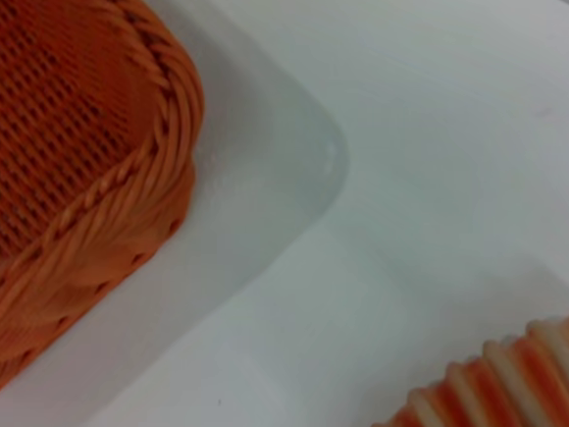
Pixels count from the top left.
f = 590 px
Q: please estimate depth for the worktop at pixel 413,160
[centimetres] Answer in JSON.
A: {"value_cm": 25.7}
Q: Distance between the spot at pixel 72,366 and the basket at pixel 76,170 please
[centimetres] Answer in JSON.
A: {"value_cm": 8.9}
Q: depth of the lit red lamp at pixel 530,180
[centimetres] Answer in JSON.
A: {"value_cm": null}
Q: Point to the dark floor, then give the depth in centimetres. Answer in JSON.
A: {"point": null, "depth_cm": null}
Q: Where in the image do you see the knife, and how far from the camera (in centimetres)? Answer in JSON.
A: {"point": null, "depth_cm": null}
Q: does the camera sit more than 14 centimetres from the spot at pixel 248,397
Answer in JSON.
A: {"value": true}
